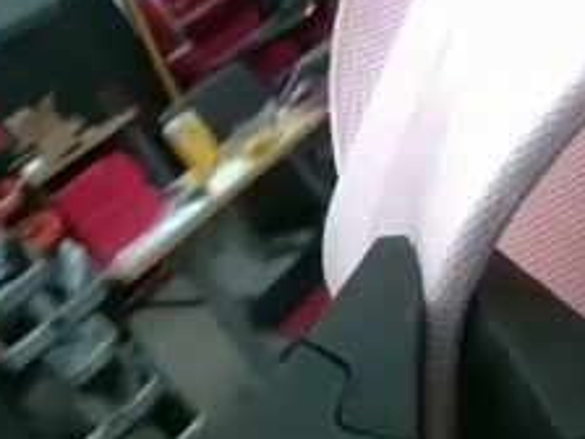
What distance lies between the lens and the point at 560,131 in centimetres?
7.9

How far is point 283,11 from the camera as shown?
499.6cm

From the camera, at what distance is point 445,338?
8.9 centimetres

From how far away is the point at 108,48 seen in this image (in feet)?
16.518

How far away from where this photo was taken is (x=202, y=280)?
9.798ft

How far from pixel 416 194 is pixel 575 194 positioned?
0.056m

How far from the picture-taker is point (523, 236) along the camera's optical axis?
152 mm

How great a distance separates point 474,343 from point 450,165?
2.1 centimetres

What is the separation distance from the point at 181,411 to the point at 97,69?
310.5 centimetres

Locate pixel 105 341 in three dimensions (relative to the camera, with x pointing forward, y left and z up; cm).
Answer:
(230.8, 48.6, -31.4)

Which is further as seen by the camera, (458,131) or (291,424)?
(458,131)

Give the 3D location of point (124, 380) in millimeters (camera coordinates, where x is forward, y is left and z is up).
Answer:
(2332, 441, -420)

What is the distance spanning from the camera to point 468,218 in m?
0.085

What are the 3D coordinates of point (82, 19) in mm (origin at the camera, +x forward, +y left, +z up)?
(5000, 1239, 1187)

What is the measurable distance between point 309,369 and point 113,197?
2.588m

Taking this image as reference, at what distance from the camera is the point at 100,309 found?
2319 mm

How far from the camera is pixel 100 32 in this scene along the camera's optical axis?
5012 mm

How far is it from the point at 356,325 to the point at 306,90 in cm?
285.6

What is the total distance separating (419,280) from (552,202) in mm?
66
